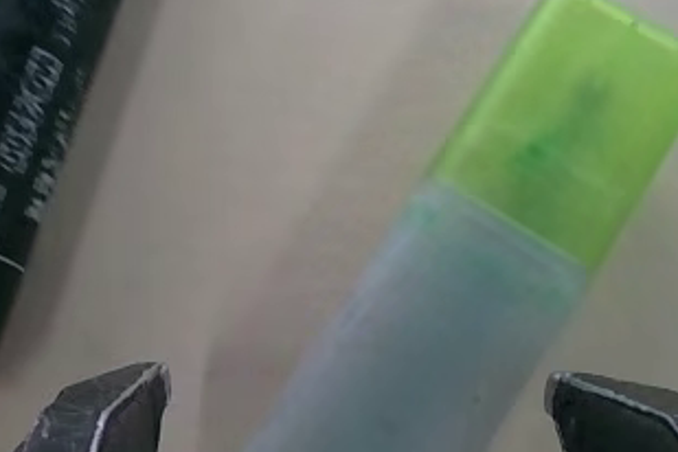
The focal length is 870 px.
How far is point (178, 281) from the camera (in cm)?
12.7
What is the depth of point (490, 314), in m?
0.11
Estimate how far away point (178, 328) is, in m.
0.13
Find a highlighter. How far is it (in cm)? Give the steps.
Position in the image: (426, 367)
Edge pixels: (321, 337), (488, 446)
Size in pixels = sqrt((488 - 321)^2 + (446 - 337)^2) = 199 px
Actual size: about 2.6 cm
Distance from the camera = focal length * actual size / size in pixels = 870 * 2.6 / 199 = 11.4 cm
